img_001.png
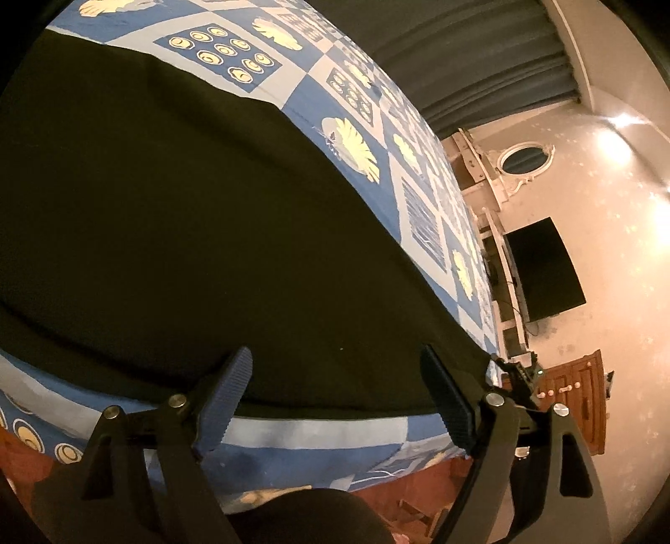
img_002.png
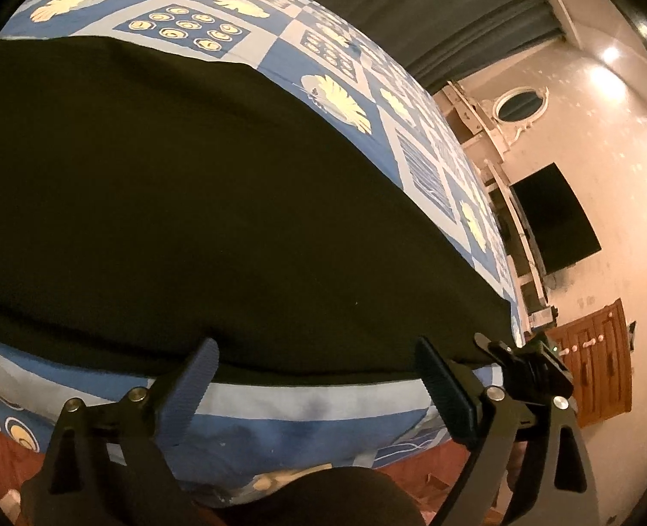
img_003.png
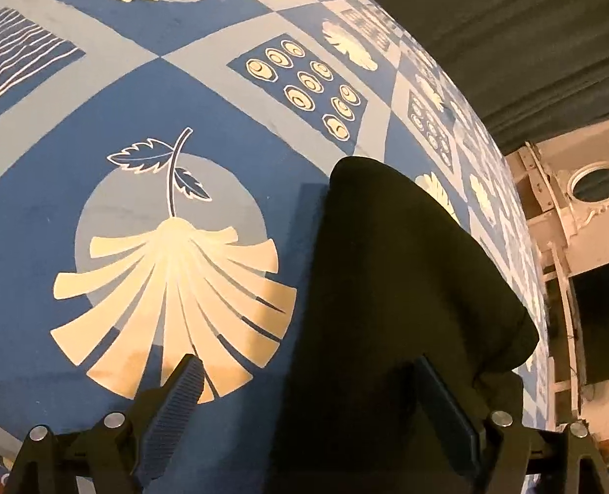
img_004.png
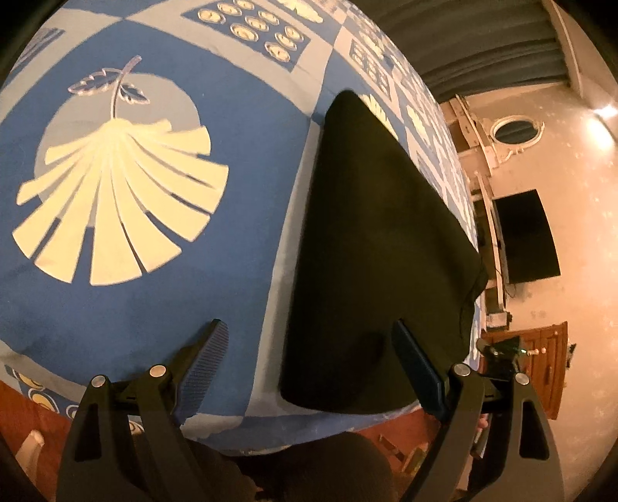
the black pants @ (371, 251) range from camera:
0.161 m
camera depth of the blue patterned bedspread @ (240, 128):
0.143 m
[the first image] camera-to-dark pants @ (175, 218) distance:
0.117 m
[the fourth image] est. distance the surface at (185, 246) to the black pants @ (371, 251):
0.118 m
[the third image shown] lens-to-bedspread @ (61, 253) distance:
0.104 m
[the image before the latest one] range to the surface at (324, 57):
0.353 m
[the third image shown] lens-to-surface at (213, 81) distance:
0.207 m
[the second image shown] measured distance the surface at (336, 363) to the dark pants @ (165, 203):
0.134 m
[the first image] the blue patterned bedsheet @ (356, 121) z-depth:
0.395 m
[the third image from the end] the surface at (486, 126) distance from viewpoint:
1.937 m
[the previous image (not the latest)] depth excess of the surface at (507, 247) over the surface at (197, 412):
0.519 m
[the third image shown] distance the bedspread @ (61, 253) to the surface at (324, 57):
0.384 m
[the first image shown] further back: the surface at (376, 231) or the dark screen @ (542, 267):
the dark screen @ (542, 267)
